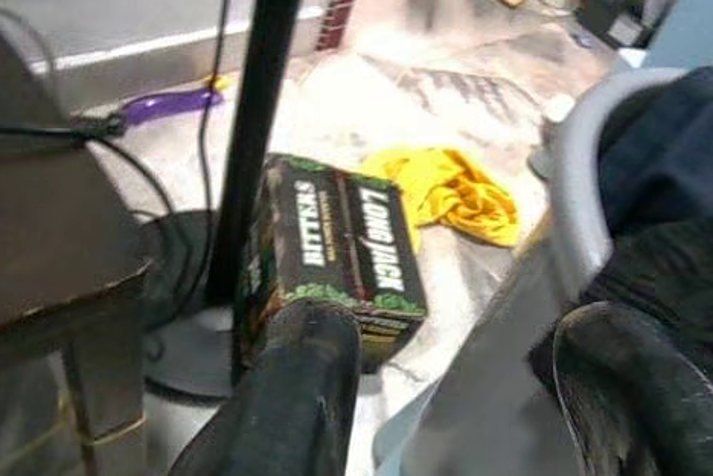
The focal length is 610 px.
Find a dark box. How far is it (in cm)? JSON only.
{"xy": [328, 234], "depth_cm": 80.5}
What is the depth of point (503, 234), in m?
1.165
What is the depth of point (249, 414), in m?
0.065
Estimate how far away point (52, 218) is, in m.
0.349
